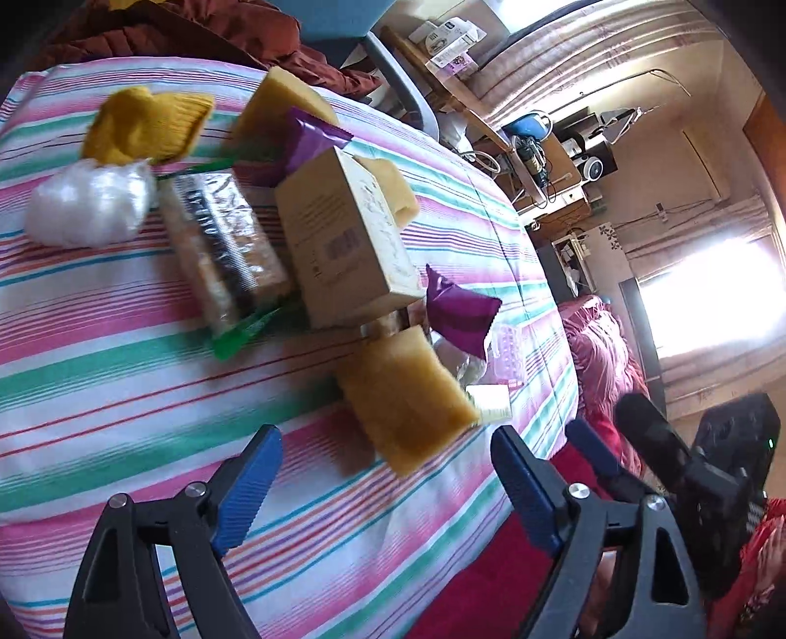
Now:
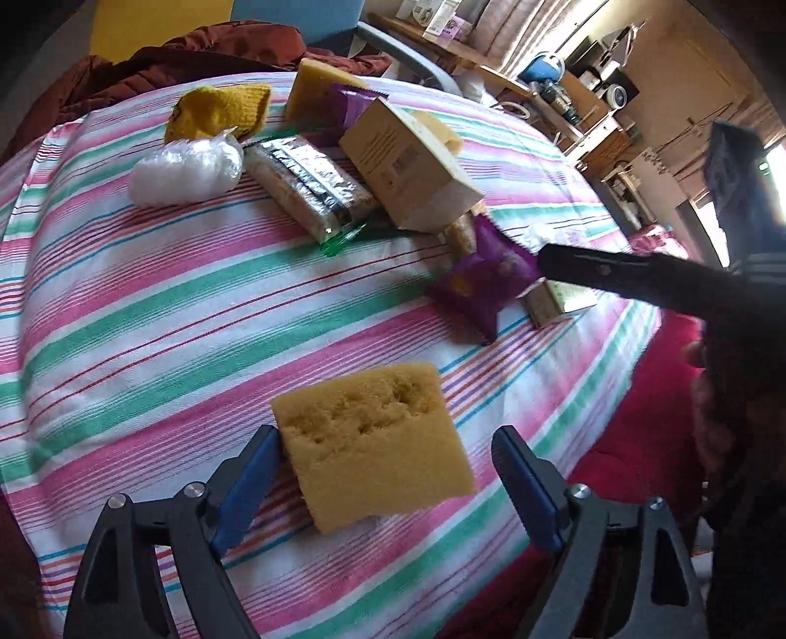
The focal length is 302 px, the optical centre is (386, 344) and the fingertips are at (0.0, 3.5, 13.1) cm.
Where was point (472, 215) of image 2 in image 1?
[405, 311]
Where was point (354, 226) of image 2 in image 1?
[258, 317]
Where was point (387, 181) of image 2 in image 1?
[313, 264]
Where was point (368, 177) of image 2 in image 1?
[293, 249]
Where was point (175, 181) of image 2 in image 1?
[68, 222]
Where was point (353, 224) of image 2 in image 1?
[257, 315]
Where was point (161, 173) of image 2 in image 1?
[54, 210]
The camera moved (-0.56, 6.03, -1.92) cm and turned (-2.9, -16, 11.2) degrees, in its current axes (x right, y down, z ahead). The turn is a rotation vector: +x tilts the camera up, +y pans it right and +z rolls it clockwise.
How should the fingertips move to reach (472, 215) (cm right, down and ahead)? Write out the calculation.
In image 1: (405, 311)
Lens distortion: too large to triangulate
Depth by eye ~ 21.7 cm
Right of the camera ~ 6.9 cm
Down from the camera ~ -10.2 cm
From the fingertips = (right, down, depth) - fingertips = (6.9, -10.2, 21.7) - (0.0, 3.5, 13.1) = (6.9, -13.7, 8.6) cm
Is that point where the fingertips would close? no
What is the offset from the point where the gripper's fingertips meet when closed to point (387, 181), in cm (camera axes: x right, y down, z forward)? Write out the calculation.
In image 1: (313, 264)
Lens distortion: too large to triangulate
Depth by eye ~ 17.9 cm
Right of the camera ~ 0.1 cm
Down from the camera ~ -10.8 cm
From the fingertips = (right, down, depth) - fingertips = (0.1, -10.8, 17.9) - (0.0, 3.5, 13.1) = (0.1, -14.3, 4.8) cm
Is that point where the fingertips would close? no
